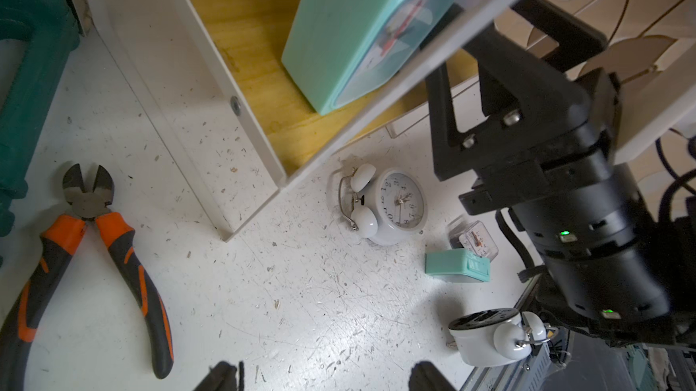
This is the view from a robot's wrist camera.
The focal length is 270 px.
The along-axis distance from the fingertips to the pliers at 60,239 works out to 9 cm.
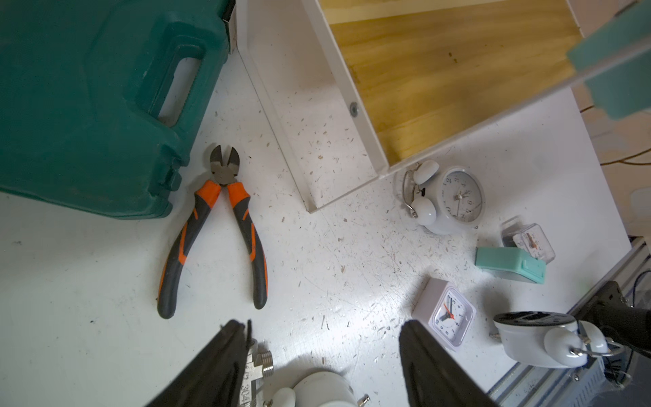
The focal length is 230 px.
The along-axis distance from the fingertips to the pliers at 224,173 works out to 15 cm.
